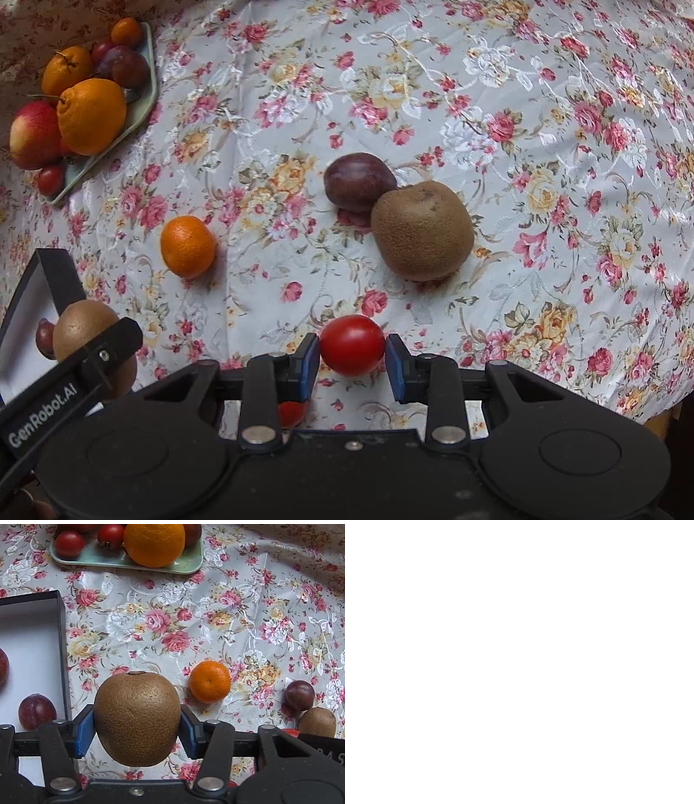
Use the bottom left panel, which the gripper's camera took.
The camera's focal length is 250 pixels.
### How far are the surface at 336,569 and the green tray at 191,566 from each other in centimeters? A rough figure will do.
24 cm

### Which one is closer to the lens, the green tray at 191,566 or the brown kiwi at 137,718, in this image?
the brown kiwi

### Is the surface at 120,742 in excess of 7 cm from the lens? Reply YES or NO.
YES

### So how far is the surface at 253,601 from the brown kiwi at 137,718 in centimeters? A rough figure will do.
24 cm

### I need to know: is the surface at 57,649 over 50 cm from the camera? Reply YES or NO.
NO

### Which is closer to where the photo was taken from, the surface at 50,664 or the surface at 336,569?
the surface at 50,664

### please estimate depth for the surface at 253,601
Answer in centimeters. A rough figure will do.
29 cm

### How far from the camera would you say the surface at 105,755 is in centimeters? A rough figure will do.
22 cm

